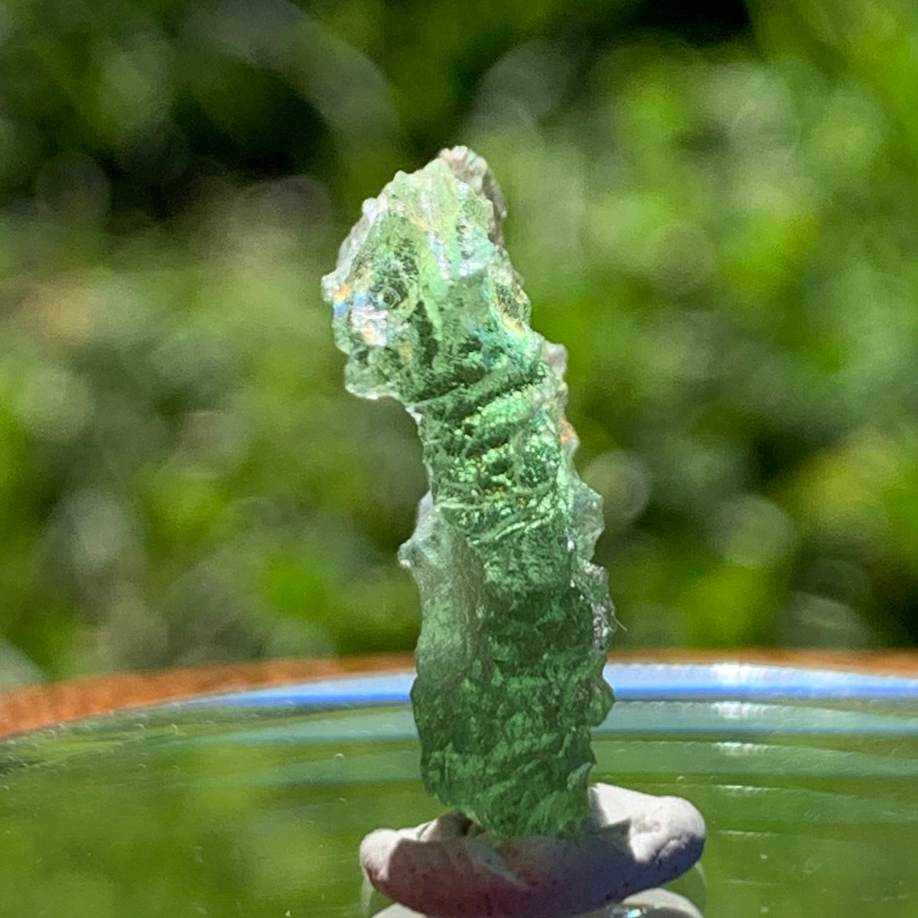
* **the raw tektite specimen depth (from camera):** 7.5 centimeters.
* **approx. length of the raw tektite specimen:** 2.2 centimeters.
